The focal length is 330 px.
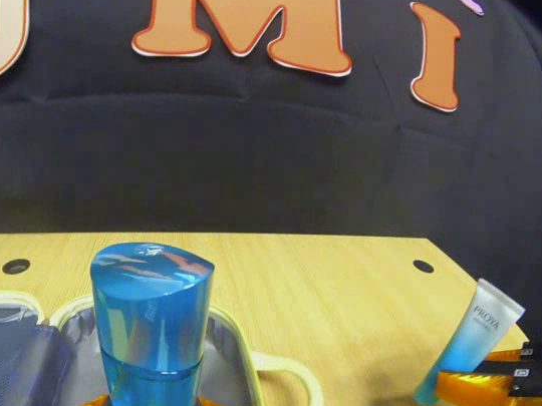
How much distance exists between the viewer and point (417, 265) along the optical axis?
75.9 cm

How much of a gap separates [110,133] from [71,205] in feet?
0.652

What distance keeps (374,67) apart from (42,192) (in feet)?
2.455

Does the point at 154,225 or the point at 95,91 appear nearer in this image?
the point at 95,91

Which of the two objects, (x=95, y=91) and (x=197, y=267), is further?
(x=95, y=91)

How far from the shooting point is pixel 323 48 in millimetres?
540

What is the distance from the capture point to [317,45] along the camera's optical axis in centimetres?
53.5

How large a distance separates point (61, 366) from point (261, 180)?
52.8 cm

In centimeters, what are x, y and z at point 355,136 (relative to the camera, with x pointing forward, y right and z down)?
(67.6, 19.2, -16.4)

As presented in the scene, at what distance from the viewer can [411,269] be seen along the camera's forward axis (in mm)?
734

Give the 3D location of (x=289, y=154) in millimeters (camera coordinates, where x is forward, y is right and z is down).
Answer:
(656, 42, -111)

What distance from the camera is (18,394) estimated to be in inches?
6.82

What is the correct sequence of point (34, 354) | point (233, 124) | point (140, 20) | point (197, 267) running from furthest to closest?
point (233, 124), point (140, 20), point (34, 354), point (197, 267)

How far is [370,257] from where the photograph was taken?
75.3 cm

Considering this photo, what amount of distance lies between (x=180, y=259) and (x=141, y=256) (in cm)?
1.3

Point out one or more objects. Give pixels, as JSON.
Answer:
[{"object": "clear blue bottle", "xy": [152, 336]}]

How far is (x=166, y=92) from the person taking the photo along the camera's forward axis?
0.515 metres

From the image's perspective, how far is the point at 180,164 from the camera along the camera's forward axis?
0.598m
